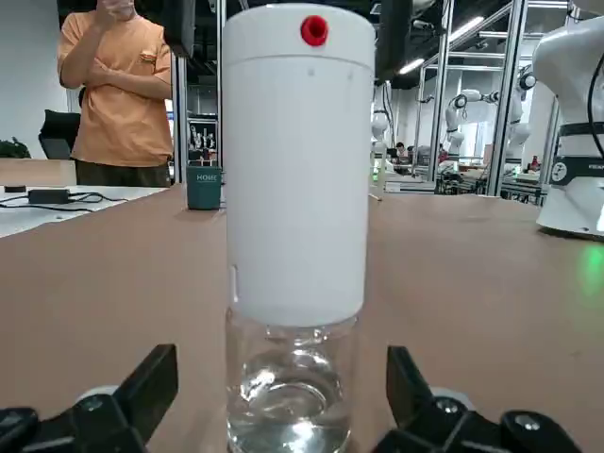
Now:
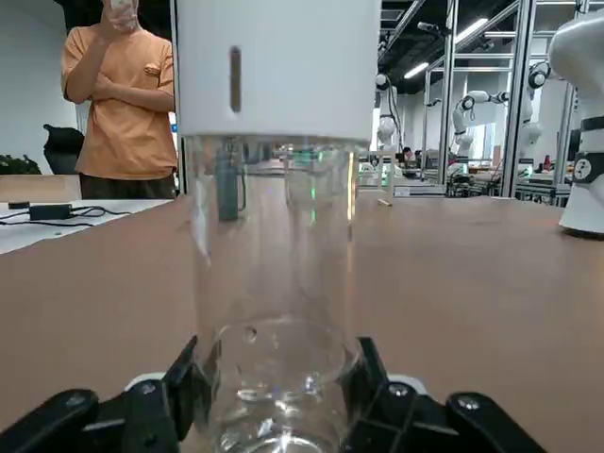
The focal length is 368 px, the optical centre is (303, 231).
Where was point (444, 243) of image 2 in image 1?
[427, 237]
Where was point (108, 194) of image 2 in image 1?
[102, 181]
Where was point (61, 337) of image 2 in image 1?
[79, 310]
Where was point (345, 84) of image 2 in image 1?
[339, 111]
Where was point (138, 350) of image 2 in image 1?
[149, 322]
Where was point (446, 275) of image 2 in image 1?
[427, 265]
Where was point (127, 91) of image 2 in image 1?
[123, 77]
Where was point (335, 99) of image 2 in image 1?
[331, 122]
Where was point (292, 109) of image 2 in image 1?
[299, 128]
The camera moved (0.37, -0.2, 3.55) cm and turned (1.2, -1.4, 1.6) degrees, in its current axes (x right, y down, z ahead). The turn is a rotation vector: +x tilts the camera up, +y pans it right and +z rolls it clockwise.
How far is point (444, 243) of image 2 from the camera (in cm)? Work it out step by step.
Same point in image 1: (427, 237)
Lens distortion: small
Corrected for the turn = (427, 237) rotated by (-1.2, 1.4, -1.6) degrees = (437, 241)
Disparity in x = 437 − 444 = -7 px, too small to triangulate
Depth by eye ≈ 61.1 cm
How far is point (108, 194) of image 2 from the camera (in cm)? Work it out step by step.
Same point in image 1: (102, 181)
Lens distortion: small
Corrected for the turn = (102, 181) rotated by (-1.2, 1.4, -1.6) degrees = (113, 195)
Disparity in x = 113 − 108 = 5 px, too small to triangulate
Depth by eye ≈ 148.1 cm
